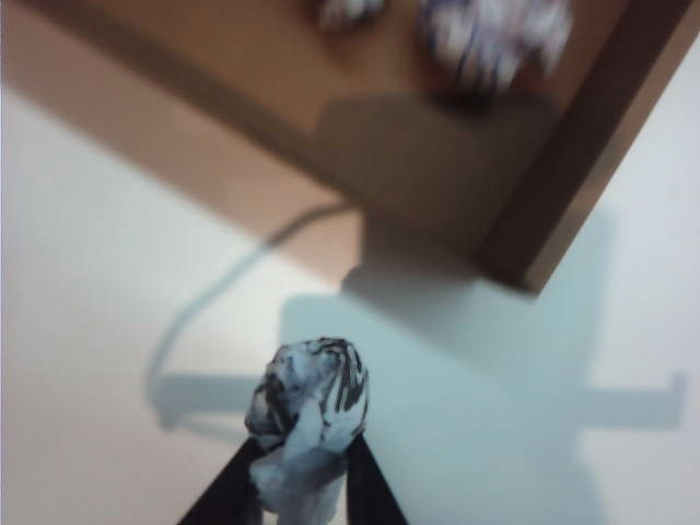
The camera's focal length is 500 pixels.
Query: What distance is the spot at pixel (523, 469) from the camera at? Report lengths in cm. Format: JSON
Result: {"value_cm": 17.6}
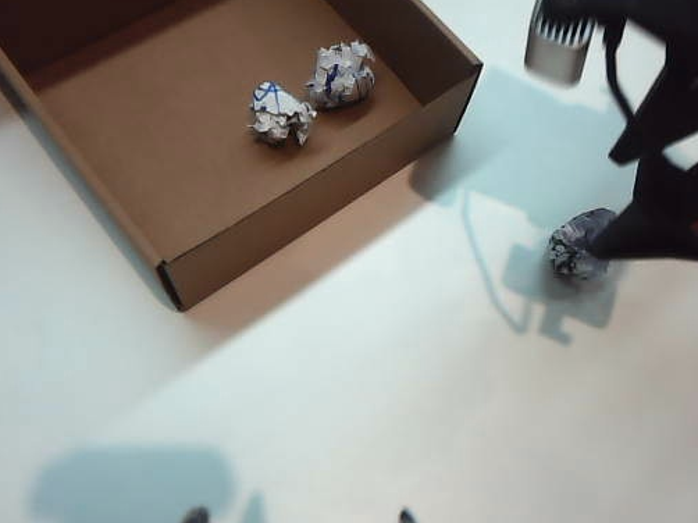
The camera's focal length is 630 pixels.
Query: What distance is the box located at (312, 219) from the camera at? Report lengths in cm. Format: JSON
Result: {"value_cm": 35.6}
